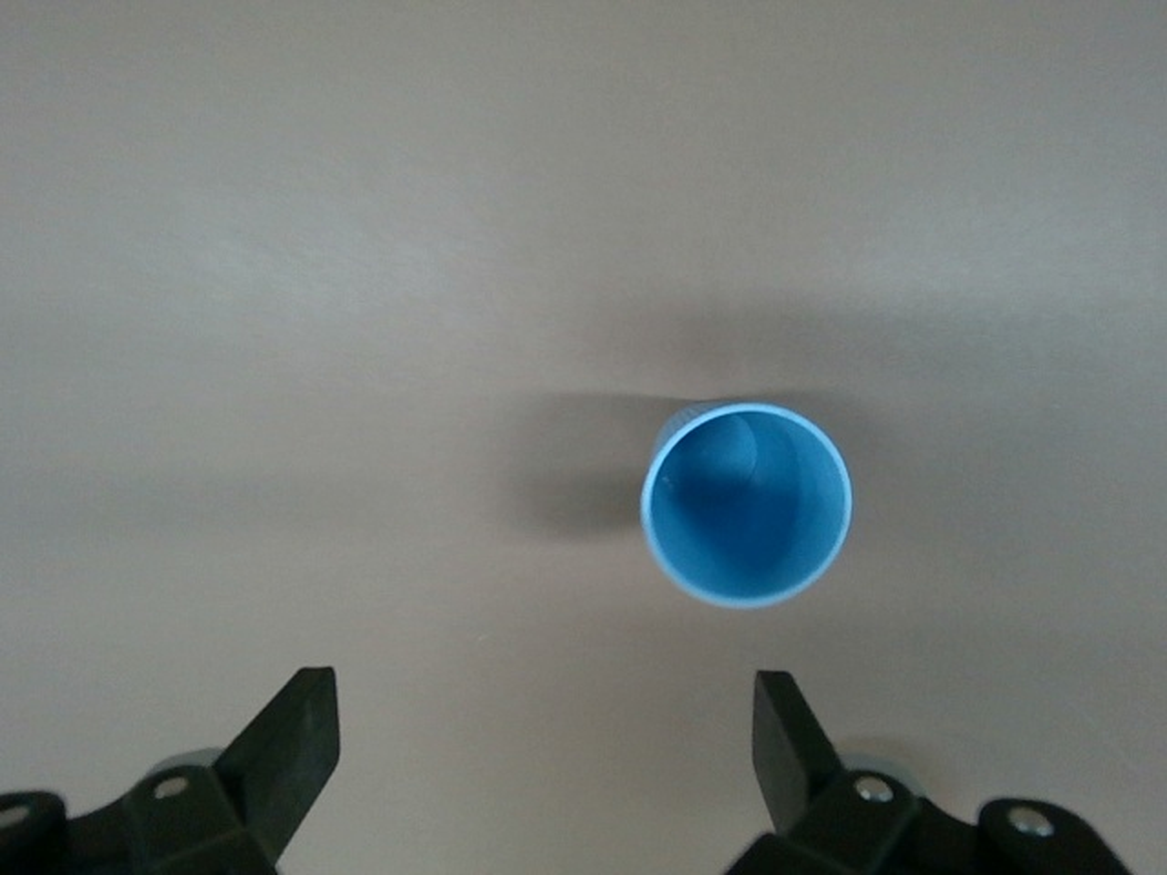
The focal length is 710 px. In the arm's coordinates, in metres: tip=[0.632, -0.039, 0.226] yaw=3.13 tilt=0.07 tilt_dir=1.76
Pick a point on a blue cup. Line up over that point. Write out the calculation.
Blue cup: pixel (748, 483)
Going straight down, the gripper lands at: (564, 494)
Gap right in the image ≈ 0.100 m
Gap up in the image ≈ 0.005 m
Image right, in the arm's axes = (cos(yaw), sin(yaw)) = (cos(3.13), sin(3.13)) = (-1.000, 0.012)
Image up, in the arm's axes = (-sin(yaw), cos(yaw)) = (-0.012, -1.000)
Move = gap right × image right + gap up × image up = 0.100 × (-1.000, 0.012) + 0.005 × (-0.012, -1.000) = (-0.100, -0.004) m
Target = tip + move = (0.632, -0.039) + (-0.100, -0.004) = (0.532, -0.043) m
Length of the move = √((-0.100)² + (-0.004)²) = 0.100 m
Already lined up (within 0.02 m)? 0.100 ≥ 0.02, so no
